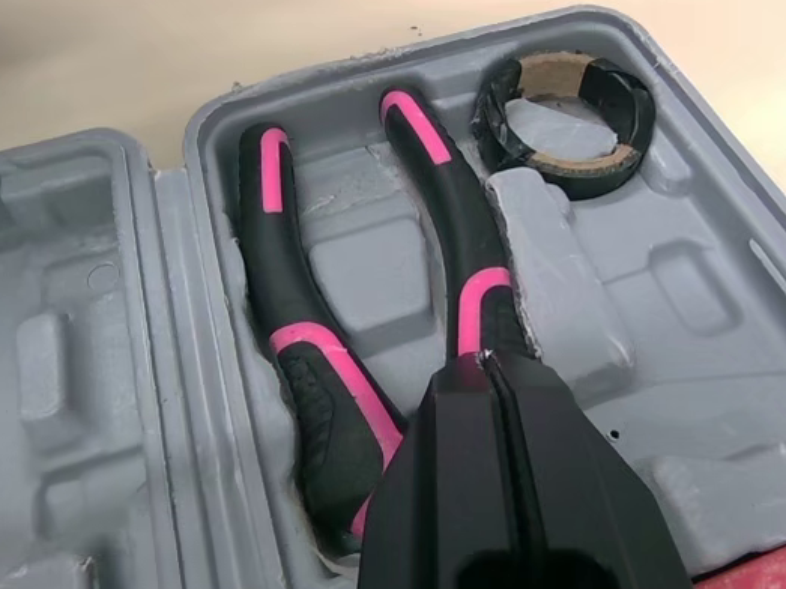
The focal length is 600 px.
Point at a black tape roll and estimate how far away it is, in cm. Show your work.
Pixel: (553, 74)
Opposite edges: (481, 90), (646, 150)
Apparent span = sqrt((646 - 481)^2 + (150 - 90)^2) = 176 px
True span ≈ 4.3 cm
Distance = focal length * true span / apparent span = 600 * 4.3 / 176 = 14.7 cm
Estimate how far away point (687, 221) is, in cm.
13.6
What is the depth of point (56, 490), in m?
0.11
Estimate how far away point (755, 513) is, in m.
0.10
